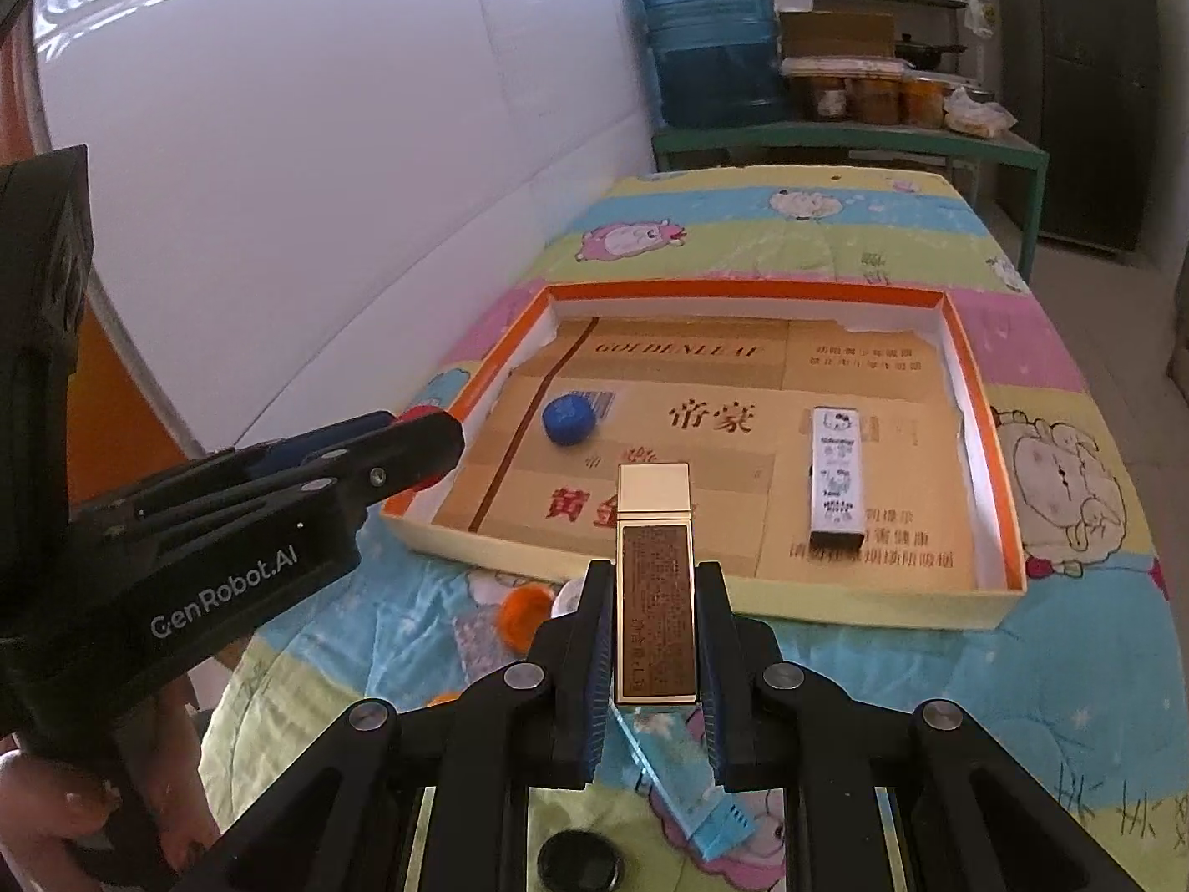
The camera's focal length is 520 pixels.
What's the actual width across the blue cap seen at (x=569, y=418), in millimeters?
approx. 31 mm
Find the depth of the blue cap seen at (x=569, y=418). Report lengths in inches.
approx. 11.4 in
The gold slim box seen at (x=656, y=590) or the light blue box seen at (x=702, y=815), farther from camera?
the light blue box
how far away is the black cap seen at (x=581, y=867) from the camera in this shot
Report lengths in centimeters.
approx. 13.3 cm
